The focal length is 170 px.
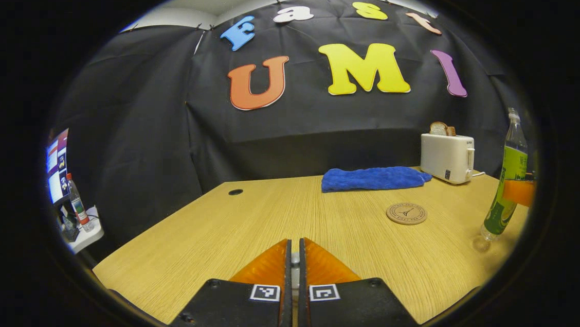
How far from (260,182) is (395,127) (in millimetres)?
580

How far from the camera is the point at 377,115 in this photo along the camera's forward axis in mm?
521

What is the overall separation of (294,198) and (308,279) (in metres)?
0.367

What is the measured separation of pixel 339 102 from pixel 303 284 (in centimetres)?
62.6

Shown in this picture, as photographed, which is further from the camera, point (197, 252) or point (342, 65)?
point (342, 65)

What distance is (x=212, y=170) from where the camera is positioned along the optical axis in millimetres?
776

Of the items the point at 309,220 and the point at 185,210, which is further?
the point at 185,210

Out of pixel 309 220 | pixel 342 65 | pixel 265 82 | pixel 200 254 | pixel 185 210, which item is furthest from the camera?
pixel 265 82

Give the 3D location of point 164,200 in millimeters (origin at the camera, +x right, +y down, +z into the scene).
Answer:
(-615, 187, 614)

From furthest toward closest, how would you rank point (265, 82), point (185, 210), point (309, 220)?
point (265, 82)
point (185, 210)
point (309, 220)

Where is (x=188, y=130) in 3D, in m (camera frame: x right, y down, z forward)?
(-0.539, -0.208, 0.742)

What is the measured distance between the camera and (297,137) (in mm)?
619

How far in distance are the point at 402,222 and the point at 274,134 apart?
55.3 centimetres

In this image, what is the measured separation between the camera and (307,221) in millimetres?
307

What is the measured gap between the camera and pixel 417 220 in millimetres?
217

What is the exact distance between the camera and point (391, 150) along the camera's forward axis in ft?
1.743

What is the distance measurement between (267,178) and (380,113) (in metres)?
0.545

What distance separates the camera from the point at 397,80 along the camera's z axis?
460mm

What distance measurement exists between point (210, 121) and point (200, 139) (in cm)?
12.0

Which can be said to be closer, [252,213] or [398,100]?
[252,213]

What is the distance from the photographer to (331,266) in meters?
0.089

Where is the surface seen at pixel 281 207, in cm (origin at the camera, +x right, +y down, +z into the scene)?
(-2.3, 12.1, 39.0)

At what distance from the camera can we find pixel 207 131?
73.8cm
